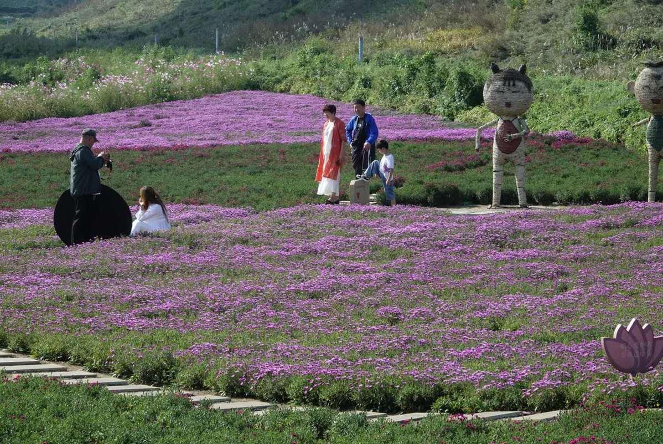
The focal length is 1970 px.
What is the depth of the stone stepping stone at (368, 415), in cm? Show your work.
Edges: (343, 413), (388, 415)
Real span ≈ 34.5 cm
Span in pixels = √((388 − 343)² + (415 − 413)²) = 45 px
Depth = focal length × real span ÷ span in pixels = 1970 × 34.5 ÷ 45 = 1510.3 cm
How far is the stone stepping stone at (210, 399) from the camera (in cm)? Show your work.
Edges: (190, 398), (230, 400)
Real span ≈ 33.0 cm
Span in pixels = √((230 − 190)² + (400 − 398)²) = 40 px
Depth = focal length × real span ÷ span in pixels = 1970 × 33.0 ÷ 40 = 1625.2 cm
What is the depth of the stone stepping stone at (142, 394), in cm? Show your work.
Edges: (118, 394), (162, 392)
Real span ≈ 35.4 cm
Span in pixels = √((162 − 118)² + (394 − 392)²) = 44 px
Depth = focal length × real span ÷ span in pixels = 1970 × 35.4 ÷ 44 = 1585.0 cm
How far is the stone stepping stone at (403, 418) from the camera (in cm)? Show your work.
Edges: (384, 419), (427, 415)
Real span ≈ 33.1 cm
Span in pixels = √((427 − 384)² + (419 − 415)²) = 43 px
Depth = focal length × real span ÷ span in pixels = 1970 × 33.1 ÷ 43 = 1516.4 cm
